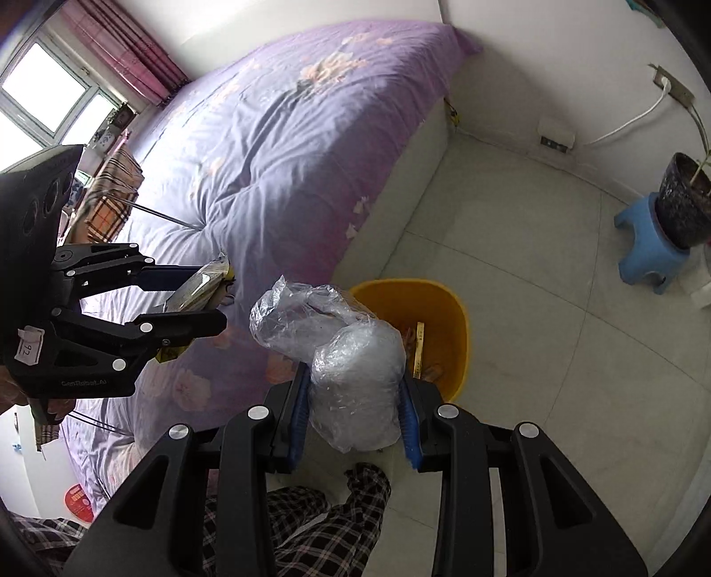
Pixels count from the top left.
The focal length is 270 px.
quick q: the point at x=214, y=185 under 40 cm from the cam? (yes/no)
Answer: no
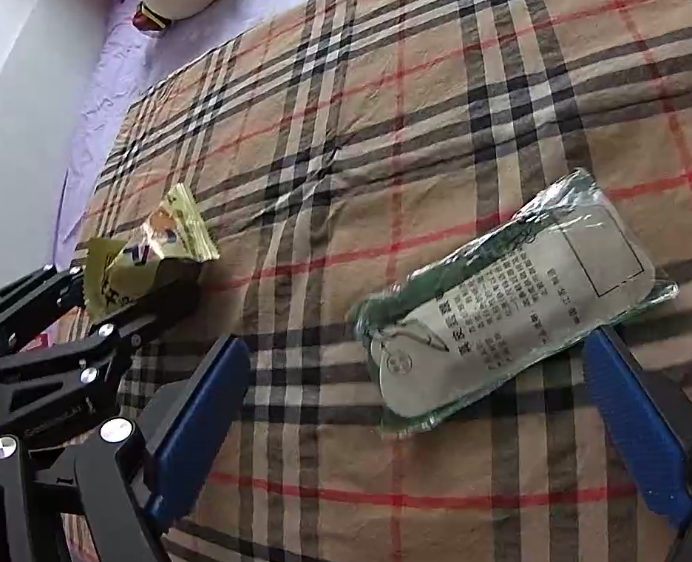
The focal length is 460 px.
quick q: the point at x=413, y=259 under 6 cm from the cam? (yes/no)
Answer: no
